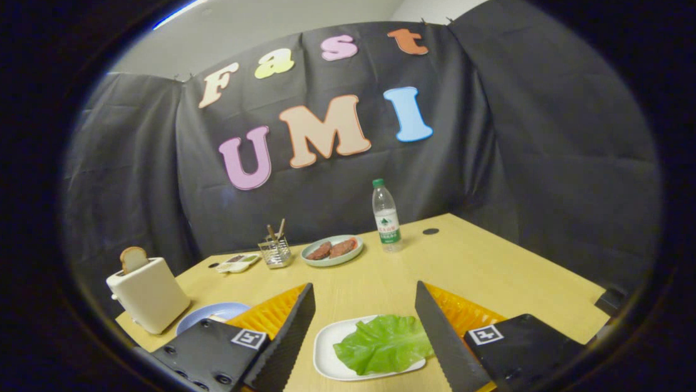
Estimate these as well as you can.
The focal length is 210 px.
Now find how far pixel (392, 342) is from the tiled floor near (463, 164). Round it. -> Can't see any tiled floor.
Given pixel (429, 90) and the green lettuce leaf, return the one farther from the camera. -> Pixel (429, 90).
Is there a small white tray in view? Yes or no? -> Yes.
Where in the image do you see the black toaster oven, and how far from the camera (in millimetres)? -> Not in this picture.
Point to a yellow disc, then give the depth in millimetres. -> Not visible.
